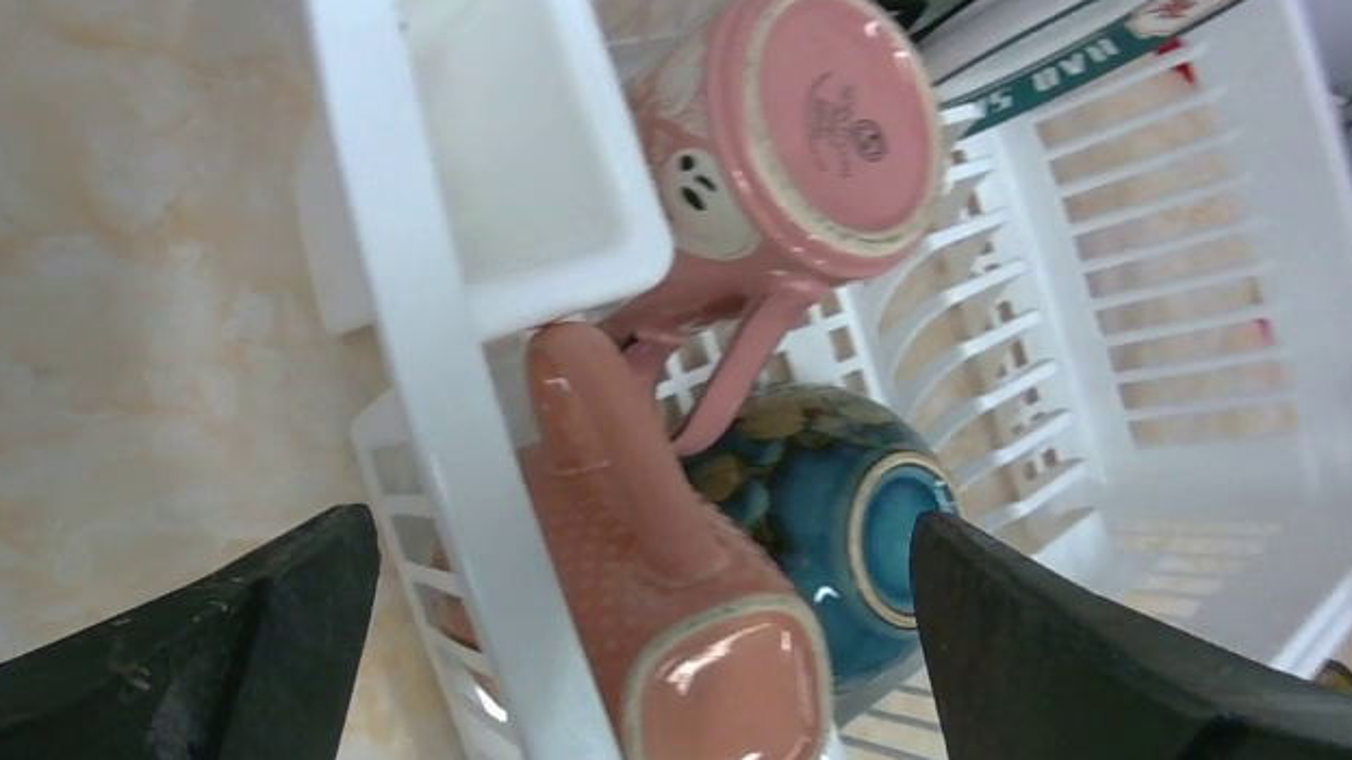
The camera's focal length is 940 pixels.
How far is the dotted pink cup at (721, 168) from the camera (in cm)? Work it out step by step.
Physical span ~ 7.9 cm
Edge pixels: (638, 81), (833, 285)
Span in pixels = sqrt((833 - 638)**2 + (285 - 81)**2) = 282 px
Depth = focal length * physical span / span in pixels = 940 * 7.9 / 282 = 26.3 cm
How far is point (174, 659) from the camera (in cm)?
8.7
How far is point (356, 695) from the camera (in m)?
0.294
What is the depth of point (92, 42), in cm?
27.4
